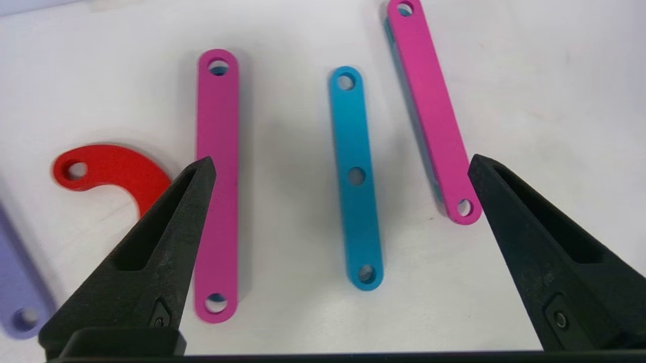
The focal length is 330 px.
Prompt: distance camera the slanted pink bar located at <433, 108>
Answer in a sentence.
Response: That's 17.5 centimeters.

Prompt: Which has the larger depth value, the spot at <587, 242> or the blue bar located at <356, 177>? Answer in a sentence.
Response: The farther one is the blue bar located at <356, 177>.

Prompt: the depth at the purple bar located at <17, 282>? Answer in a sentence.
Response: I'd estimate 14.0 centimeters.

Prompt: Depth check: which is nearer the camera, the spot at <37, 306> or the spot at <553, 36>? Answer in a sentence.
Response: The spot at <37, 306> is the nearer one.

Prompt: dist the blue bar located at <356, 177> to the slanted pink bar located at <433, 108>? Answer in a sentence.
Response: I'd say 5.6 centimeters.

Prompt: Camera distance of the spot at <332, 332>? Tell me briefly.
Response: 16.6 centimeters, roughly.

